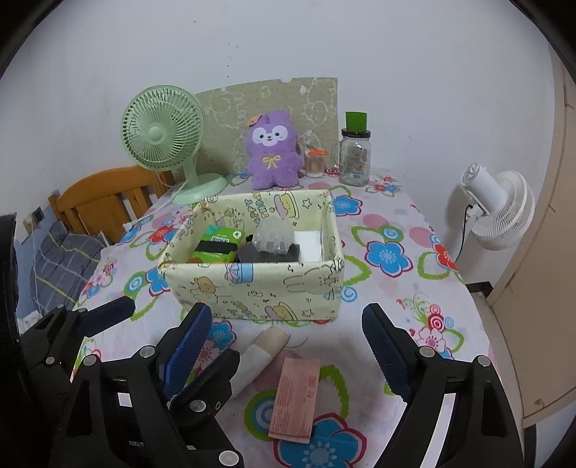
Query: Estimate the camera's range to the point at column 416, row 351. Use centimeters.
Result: About 6.9 centimeters.
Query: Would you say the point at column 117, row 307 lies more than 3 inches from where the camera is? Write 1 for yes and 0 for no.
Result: 1
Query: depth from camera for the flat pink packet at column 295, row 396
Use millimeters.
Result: About 182 millimeters.
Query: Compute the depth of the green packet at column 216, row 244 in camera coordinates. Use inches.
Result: About 10.1 inches.
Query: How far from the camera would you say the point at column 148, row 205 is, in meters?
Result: About 0.738 meters.
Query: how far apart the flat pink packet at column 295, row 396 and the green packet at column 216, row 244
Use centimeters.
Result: About 19.1 centimeters.
